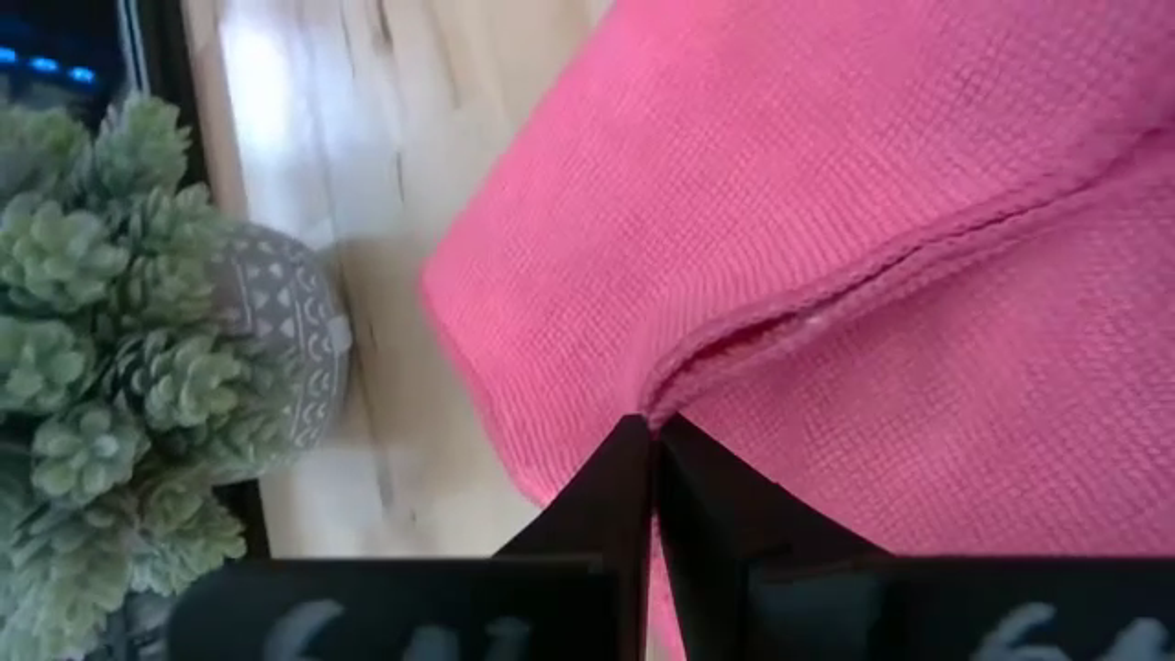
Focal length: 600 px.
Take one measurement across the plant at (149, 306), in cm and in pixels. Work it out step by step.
Physical span: about 14.2 cm
Edge pixels: (149, 100), (149, 590)
Span in the image = 590 - 100 = 490 px
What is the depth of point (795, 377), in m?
0.112
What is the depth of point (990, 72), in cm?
9.0
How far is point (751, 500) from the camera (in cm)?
7.0
